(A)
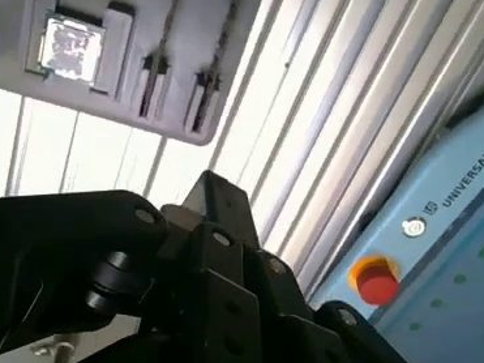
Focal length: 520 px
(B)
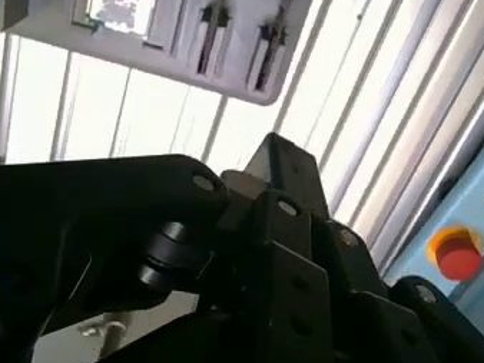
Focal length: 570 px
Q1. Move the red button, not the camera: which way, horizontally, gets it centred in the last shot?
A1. left

